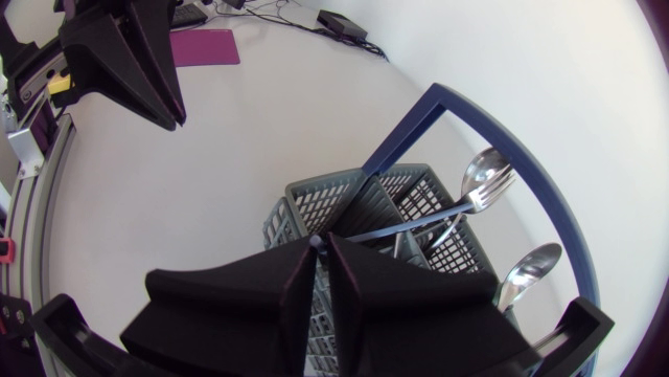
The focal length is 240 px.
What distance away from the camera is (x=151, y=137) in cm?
26.5

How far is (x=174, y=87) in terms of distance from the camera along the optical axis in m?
0.092

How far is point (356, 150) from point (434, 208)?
0.203 metres

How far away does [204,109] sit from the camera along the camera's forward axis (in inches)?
13.09

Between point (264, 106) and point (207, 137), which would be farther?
point (264, 106)

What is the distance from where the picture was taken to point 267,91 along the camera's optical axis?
413 mm

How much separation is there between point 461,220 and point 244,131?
301 millimetres

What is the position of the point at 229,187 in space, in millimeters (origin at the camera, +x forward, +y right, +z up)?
(266, -113, -13)

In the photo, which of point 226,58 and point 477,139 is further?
point 477,139

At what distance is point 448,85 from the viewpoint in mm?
619

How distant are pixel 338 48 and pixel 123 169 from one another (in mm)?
704

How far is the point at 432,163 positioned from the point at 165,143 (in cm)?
46.9

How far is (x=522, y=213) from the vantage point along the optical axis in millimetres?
465

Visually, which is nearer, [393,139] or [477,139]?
[393,139]

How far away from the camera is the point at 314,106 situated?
43.0cm

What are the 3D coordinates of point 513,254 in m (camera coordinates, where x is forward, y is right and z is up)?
(0.369, 0.404, -0.167)

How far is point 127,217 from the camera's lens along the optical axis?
0.630 feet
